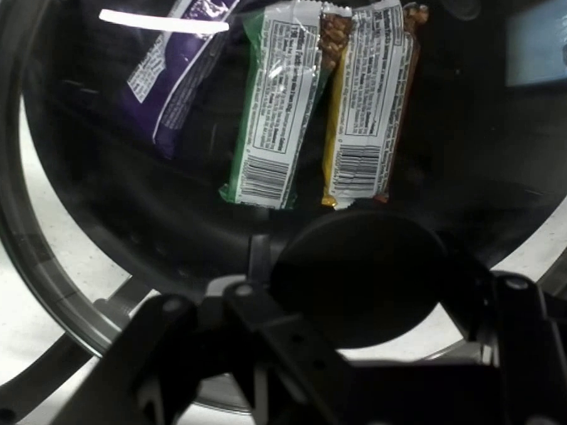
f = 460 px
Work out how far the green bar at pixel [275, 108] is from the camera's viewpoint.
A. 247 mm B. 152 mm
A.
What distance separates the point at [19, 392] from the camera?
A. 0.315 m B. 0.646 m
A.
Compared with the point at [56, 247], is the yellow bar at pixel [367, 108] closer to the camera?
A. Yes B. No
A.
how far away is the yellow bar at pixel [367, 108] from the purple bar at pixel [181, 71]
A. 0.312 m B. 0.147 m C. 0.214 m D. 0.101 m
D.
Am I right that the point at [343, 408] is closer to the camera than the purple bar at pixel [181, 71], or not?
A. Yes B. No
A.
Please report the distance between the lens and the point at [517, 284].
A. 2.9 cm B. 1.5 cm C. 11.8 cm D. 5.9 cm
C.
